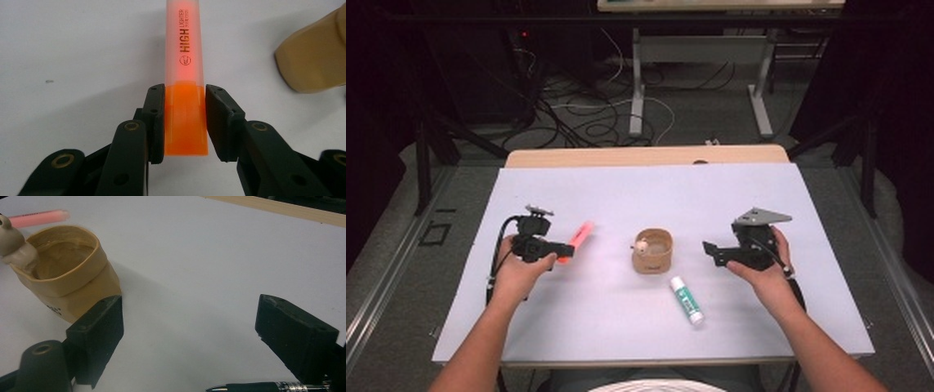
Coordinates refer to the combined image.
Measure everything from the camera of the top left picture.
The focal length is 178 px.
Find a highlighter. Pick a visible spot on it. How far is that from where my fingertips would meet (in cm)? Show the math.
Where the fingertips would meet: at (188, 101), depth ~ 11.2 cm
Highlighter: at (185, 74), depth ~ 9.8 cm
Ahead = object depth - fingertip depth = 9.8 - 11.2 = -1.4 cm
Right of the fingertips ~ -0.3 cm
Down from the fingertips ~ -1.5 cm
Distance = sqrt(ahead**2 + right**2 + down**2) = sqrt((-1.4)**2 + (-0.3)**2 + (-1.5)**2) = 2.1 cm
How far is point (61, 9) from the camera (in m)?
0.15
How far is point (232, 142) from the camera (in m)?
0.08
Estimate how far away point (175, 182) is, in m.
0.14
